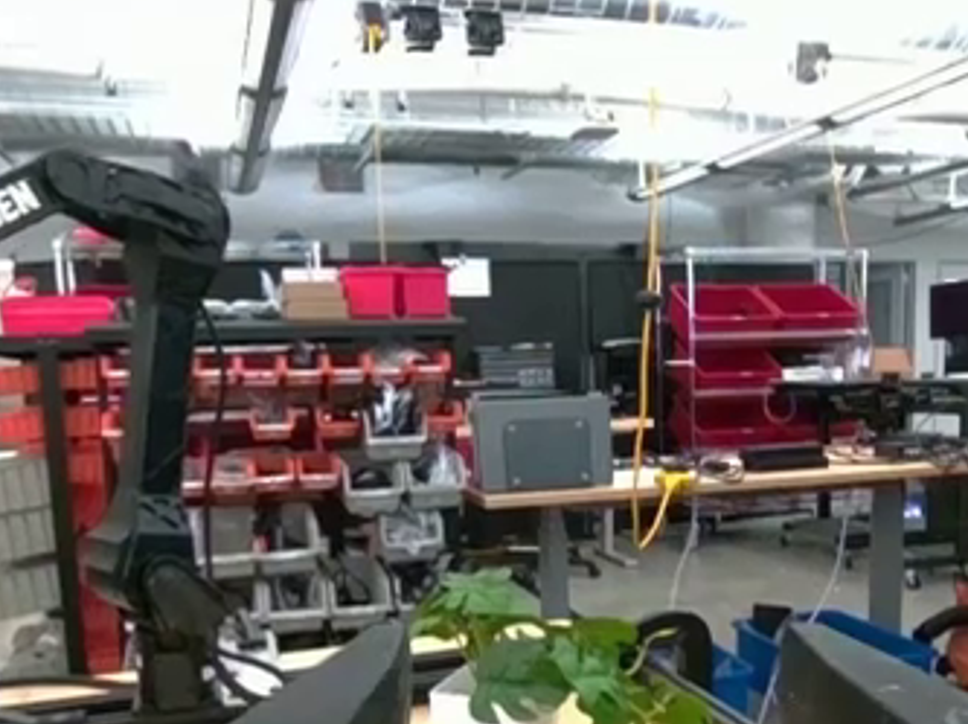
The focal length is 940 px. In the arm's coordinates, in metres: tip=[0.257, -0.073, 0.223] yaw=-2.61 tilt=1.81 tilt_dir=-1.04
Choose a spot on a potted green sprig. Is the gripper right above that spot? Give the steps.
Potted green sprig: at (547, 670)
Where the gripper would land: below the image
Offset right in the image ≈ 0.006 m
Offset up in the image ≈ 0.405 m
Image right, in the arm's axes = (cos(yaw), sin(yaw)) = (cos(-2.61), sin(-2.61)) = (-0.862, -0.507)
Image up, in the arm's axes = (-sin(yaw), cos(yaw)) = (0.507, -0.862)
Move = offset right × image right + offset up × image up = 0.006 × (-0.862, -0.507) + 0.405 × (0.507, -0.862) = (0.200, -0.352) m
Target = tip + move = (0.257, -0.073) + (0.200, -0.352) = (0.457, -0.425) m
Length of the move = √(0.200² + (-0.352)²) = 0.405 m
Lined up (within 0.02 m)? 0.405 ≥ 0.02, so no
